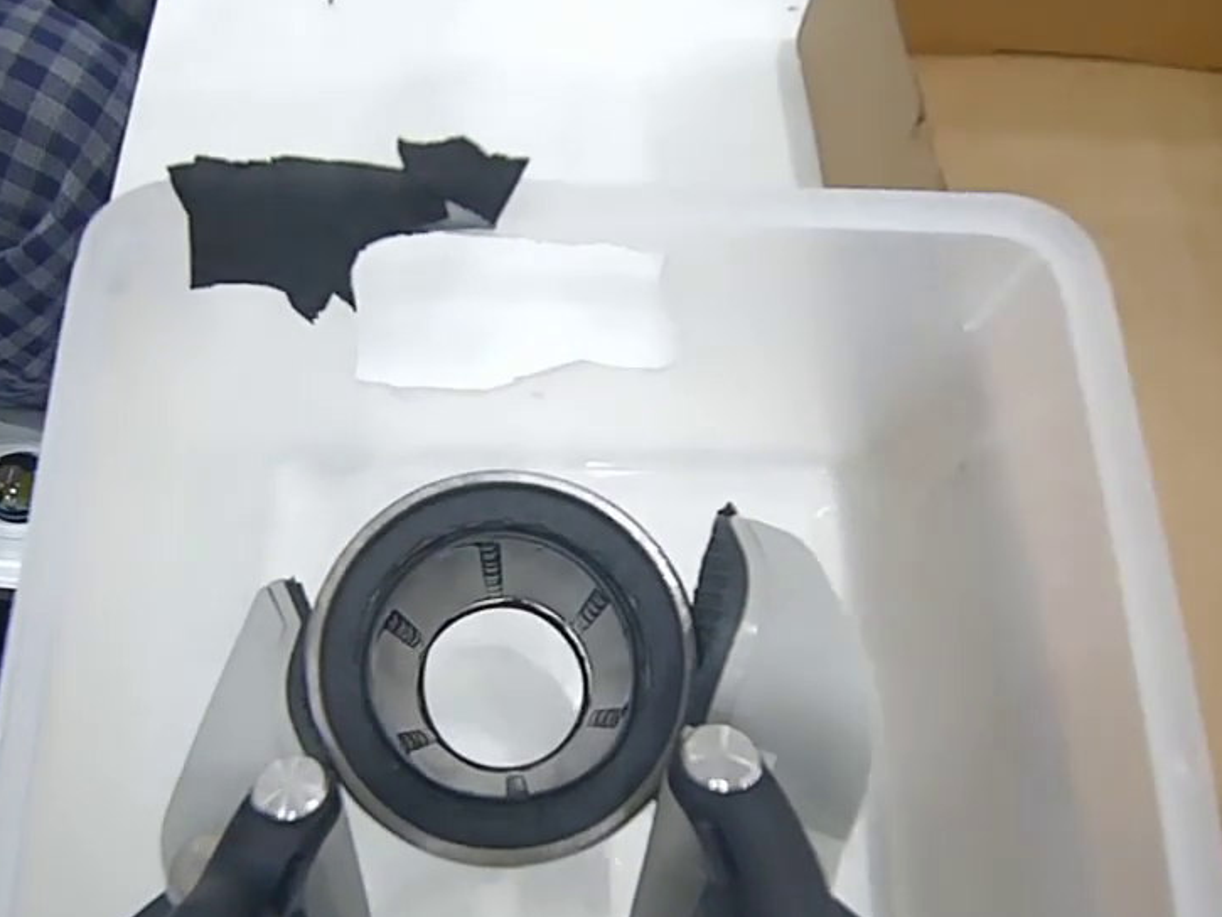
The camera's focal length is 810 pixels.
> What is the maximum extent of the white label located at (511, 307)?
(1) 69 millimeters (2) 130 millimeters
(1) 69 millimeters
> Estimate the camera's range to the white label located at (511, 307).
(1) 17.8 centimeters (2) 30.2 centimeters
(1) 17.8 centimeters
